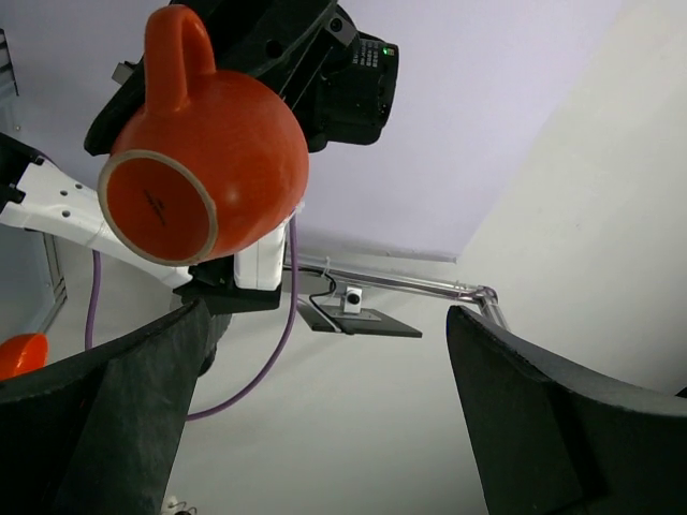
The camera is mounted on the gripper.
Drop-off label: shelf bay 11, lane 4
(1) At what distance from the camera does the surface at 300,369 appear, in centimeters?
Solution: 124.9 centimetres.
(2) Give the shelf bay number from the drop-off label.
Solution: bay 11
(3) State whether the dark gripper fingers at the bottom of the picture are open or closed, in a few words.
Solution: open
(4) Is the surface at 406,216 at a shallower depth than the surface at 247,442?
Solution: Yes.
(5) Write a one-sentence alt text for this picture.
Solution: An orange mug is held up by a black and white robot arm, seen between two dark gripper fingers.
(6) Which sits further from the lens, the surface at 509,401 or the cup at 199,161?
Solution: The cup at 199,161.
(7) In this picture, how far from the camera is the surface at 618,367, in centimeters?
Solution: 137.5 centimetres.
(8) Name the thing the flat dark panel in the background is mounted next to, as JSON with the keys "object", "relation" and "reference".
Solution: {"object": "flat dark panel", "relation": "next to", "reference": "metal pipe"}
